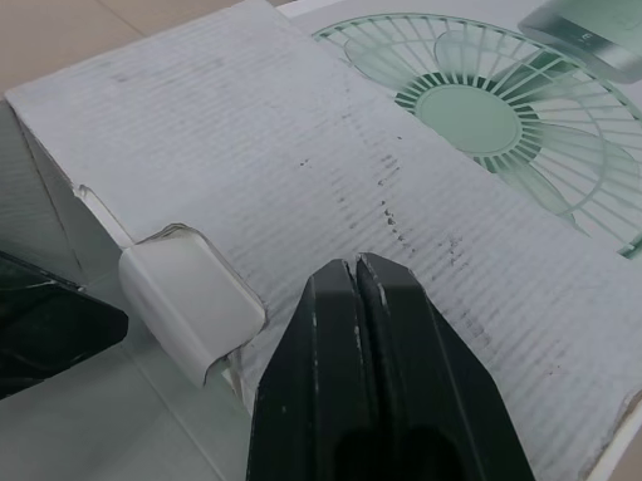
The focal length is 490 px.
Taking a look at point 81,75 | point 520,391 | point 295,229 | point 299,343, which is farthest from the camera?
point 81,75

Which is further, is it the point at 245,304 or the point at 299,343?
the point at 245,304

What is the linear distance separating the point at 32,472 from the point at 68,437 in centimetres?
1.2

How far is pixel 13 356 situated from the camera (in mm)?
108

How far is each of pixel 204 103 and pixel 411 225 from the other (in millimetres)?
64

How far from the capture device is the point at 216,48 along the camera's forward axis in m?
0.15

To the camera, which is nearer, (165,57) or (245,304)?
(245,304)

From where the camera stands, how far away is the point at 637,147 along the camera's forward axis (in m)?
0.14

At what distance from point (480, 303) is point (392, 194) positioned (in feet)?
0.11

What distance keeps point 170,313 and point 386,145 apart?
71 millimetres

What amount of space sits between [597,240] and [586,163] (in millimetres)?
28

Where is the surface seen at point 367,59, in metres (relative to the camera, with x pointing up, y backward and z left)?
(0.057, -0.157, -0.014)

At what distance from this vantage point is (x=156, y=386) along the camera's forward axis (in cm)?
16.4

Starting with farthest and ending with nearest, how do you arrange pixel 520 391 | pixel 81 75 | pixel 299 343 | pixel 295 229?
pixel 81 75
pixel 295 229
pixel 520 391
pixel 299 343

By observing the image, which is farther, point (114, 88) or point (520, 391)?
point (114, 88)

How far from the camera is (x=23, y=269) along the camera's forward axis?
112 mm

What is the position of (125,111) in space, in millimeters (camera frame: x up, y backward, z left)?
(33, -128, 51)

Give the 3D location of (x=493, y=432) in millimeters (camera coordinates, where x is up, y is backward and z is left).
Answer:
(-23, -61, -21)

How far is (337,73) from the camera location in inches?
5.85

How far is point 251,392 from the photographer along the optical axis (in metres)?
0.09

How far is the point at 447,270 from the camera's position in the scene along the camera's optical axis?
4.31 inches

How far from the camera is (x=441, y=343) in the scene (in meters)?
0.07
